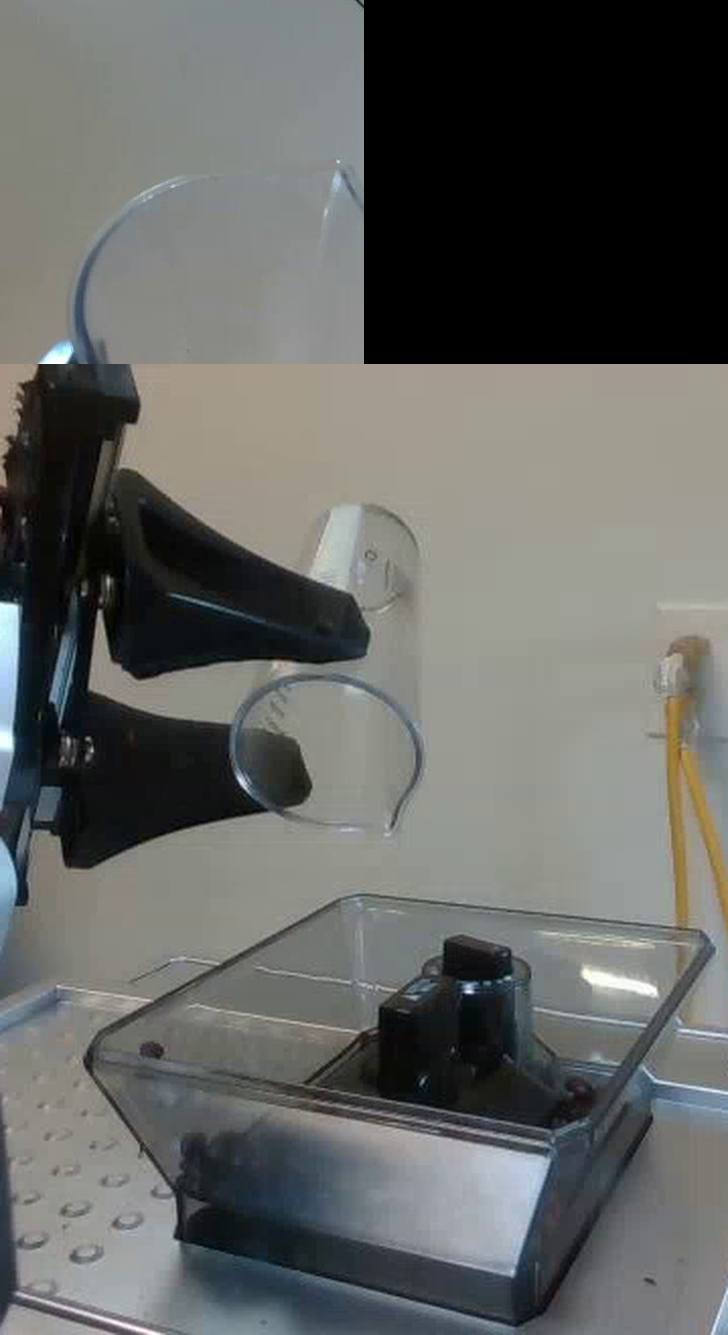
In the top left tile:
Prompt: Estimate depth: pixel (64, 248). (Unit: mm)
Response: It's about 643 mm away.

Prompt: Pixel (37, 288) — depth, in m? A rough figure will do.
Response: Pixel (37, 288) sits about 0.64 m away.

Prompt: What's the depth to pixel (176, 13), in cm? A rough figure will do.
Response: About 67 cm from the camera.

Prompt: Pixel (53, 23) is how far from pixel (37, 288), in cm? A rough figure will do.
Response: Somewhere around 24 cm.

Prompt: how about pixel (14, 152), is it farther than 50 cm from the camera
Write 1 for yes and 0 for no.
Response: 1

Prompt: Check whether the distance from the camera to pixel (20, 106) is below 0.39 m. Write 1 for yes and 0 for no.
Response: 0

